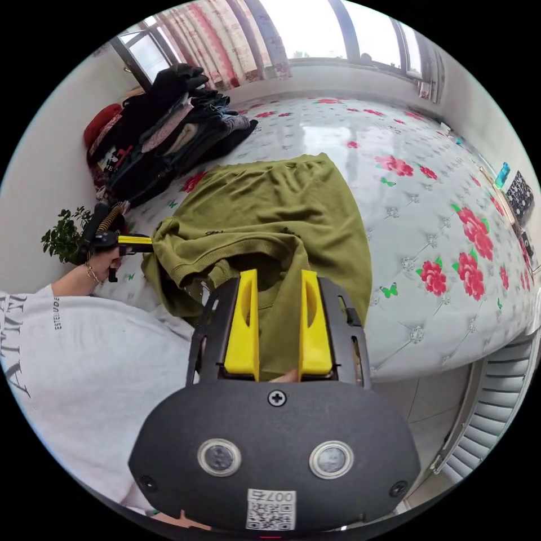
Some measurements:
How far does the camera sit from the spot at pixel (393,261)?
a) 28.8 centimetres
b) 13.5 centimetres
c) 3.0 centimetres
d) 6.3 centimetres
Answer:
a) 28.8 centimetres
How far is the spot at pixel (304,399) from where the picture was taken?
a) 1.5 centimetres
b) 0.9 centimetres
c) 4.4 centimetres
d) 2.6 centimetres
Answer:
c) 4.4 centimetres
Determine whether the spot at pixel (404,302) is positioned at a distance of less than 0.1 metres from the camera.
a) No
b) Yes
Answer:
a) No
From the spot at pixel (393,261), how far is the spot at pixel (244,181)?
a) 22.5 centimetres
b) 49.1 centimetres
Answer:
b) 49.1 centimetres
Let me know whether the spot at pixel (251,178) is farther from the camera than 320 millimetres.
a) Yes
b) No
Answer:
a) Yes
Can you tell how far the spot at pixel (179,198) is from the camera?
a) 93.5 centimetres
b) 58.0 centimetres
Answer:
b) 58.0 centimetres
